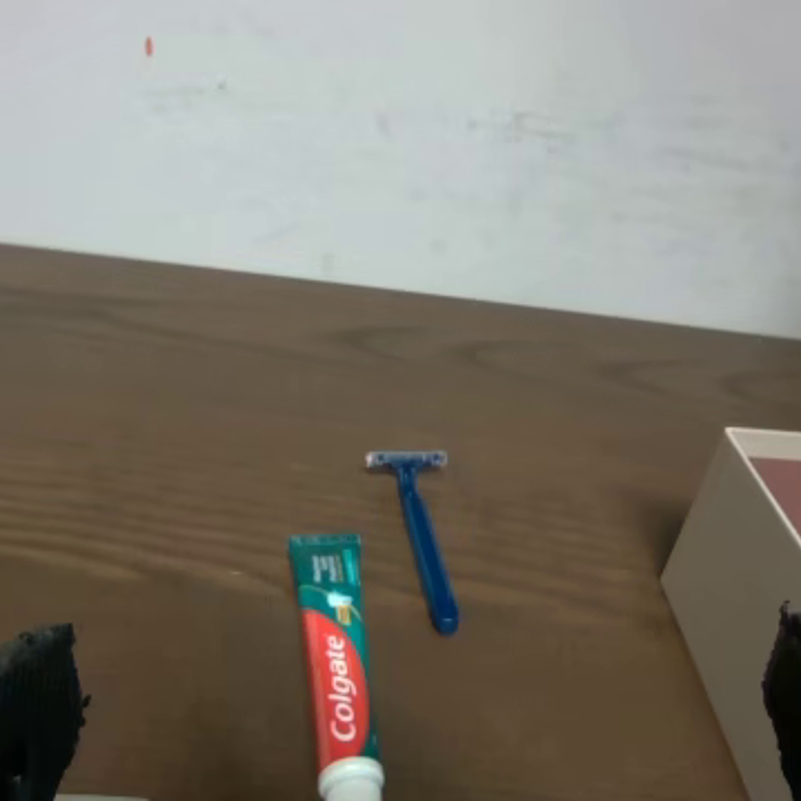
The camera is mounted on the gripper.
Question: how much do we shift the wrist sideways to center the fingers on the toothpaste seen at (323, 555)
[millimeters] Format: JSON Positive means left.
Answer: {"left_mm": 39}

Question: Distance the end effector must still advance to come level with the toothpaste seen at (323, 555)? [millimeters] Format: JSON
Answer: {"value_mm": 191}

